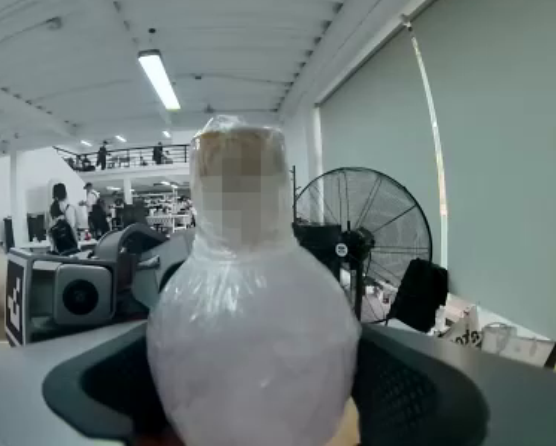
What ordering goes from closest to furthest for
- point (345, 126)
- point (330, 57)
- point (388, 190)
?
point (388, 190) → point (330, 57) → point (345, 126)

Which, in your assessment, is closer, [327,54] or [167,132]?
[327,54]

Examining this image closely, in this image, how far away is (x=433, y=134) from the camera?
54.45 inches

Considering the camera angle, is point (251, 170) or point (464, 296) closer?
point (251, 170)

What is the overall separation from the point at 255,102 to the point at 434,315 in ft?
13.12

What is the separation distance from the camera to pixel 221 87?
3.05m

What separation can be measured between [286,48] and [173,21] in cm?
130.8

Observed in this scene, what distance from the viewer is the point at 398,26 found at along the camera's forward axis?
4.338 ft

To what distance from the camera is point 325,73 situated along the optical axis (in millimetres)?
2416

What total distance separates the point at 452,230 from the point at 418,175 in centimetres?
49.7

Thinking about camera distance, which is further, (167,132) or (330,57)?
(167,132)

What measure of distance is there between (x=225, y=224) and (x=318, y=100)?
3405 millimetres

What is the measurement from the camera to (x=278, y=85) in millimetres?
3207

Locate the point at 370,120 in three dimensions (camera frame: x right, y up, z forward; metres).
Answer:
(0.936, 1.018, 2.058)

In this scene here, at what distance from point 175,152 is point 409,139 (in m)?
3.58

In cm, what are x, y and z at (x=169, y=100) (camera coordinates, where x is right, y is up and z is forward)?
(-144.9, 165.0, 258.6)

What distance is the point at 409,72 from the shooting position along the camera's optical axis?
1439 millimetres

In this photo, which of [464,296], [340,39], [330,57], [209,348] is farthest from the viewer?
[330,57]

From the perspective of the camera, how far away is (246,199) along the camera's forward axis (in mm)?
60

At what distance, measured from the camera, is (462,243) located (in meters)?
1.27

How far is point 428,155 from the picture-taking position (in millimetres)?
1461

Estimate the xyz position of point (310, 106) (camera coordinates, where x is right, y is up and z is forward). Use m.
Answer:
(0.512, 1.742, 3.141)

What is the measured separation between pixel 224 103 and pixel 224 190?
14.060 feet
